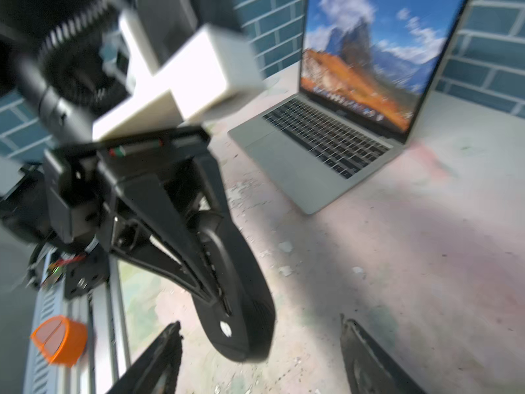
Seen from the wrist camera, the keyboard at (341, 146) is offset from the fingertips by 158 millimeters right.
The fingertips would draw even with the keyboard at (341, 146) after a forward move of 357 millimeters.
